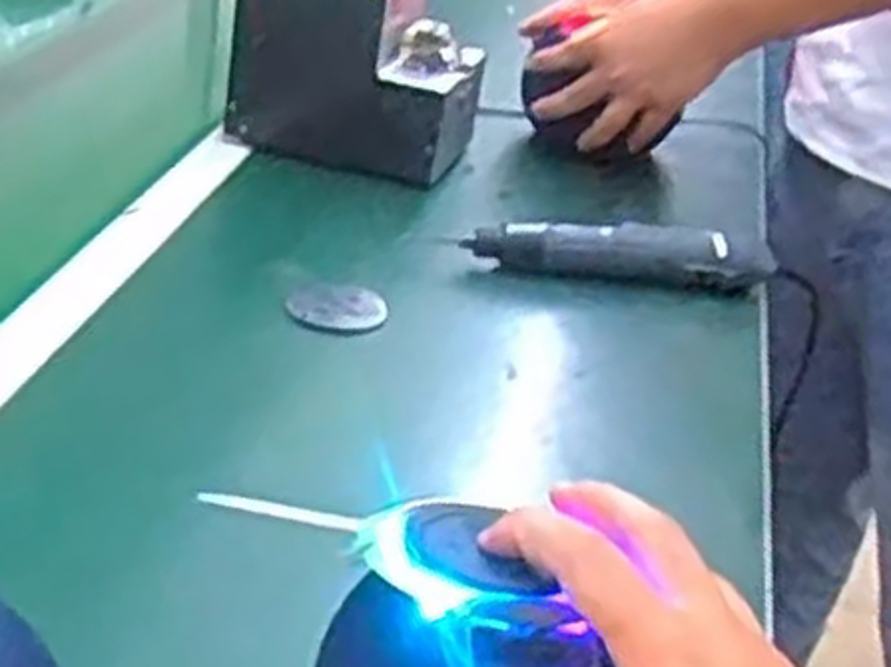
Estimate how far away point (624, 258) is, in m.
0.993
